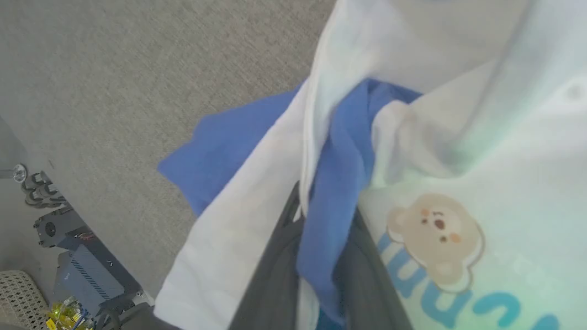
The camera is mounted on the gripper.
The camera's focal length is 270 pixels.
The surface at (361, 286) lies at roughly 6.5 centimeters from the camera.
The difference in camera distance, the surface at (229, 83) minus the surface at (370, 272), is 5.3 centimeters.
The distance between the lens and the surface at (119, 133) is 14.5 centimeters.
The distance between the lens and the surface at (199, 73) is 12.3 centimeters.
Measured from the camera, the closer of the surface at (104, 55) and the surface at (217, 20) is the surface at (217, 20).
The real-world distance between the surface at (370, 272) and the surface at (361, 286) is approximately 0.4 centimeters.
